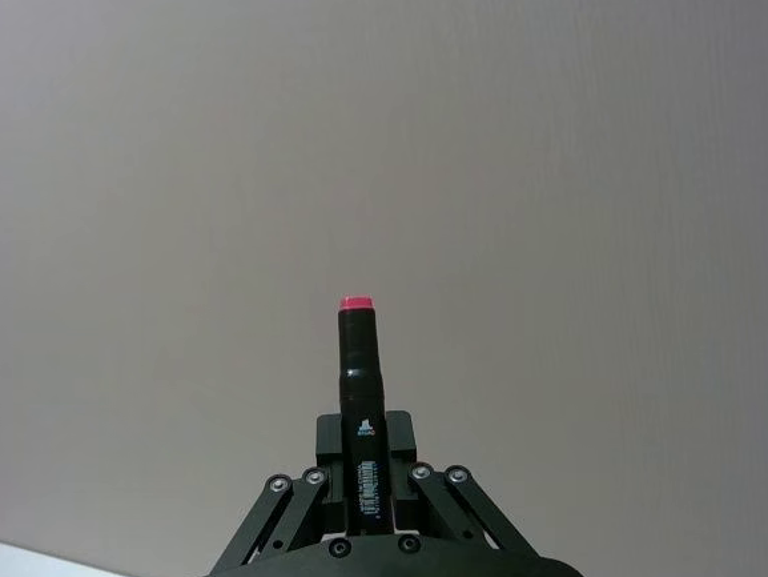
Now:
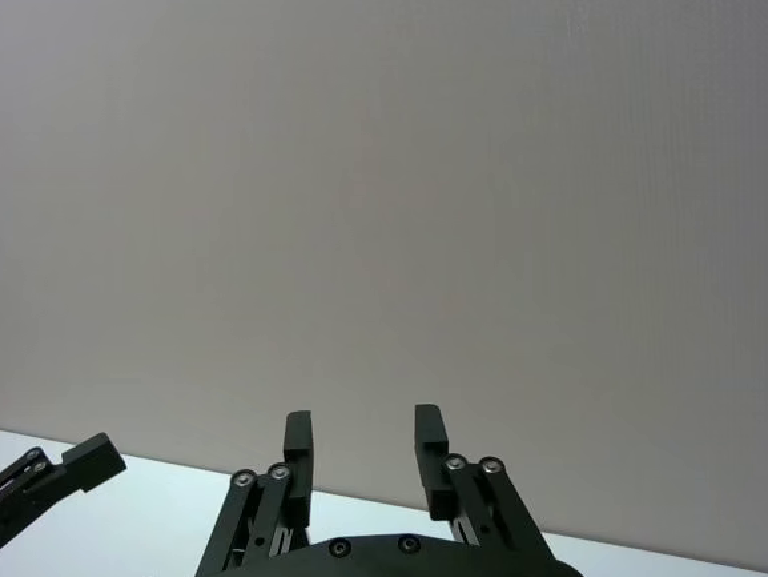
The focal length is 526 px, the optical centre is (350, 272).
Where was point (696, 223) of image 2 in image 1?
[683, 375]
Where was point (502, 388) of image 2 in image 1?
hidden
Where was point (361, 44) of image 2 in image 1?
[336, 174]
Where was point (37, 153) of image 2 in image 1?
[6, 253]
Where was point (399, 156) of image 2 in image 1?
[374, 285]
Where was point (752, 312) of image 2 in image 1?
[748, 471]
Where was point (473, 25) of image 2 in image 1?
[448, 165]
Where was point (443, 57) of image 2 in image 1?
[419, 193]
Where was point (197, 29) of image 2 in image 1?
[172, 148]
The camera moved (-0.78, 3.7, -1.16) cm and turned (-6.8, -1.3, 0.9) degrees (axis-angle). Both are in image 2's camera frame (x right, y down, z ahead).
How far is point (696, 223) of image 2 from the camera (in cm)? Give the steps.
In image 1: (683, 375)
Lens distortion: small
With the camera's turn undone = (683, 375) rotated by (6.8, 1.3, -0.9) degrees = (696, 307)
Parallax in y = 307 − 223 = 84 px
Pixels from centre = 307 − 272 = 35 px
Depth = (focal length × move down − pixels from centre × move ahead) ÷ parallax = (526 × 3.7 − 35 × (-1.16)) ÷ 84 = (1946.2 − (-40.6)) ÷ 84 = 1986.8 ÷ 84 = 23.7 cm
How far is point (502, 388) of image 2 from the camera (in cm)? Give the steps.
In image 1: hidden, so can't triangulate
Depth by eye ≈ 31.4 cm
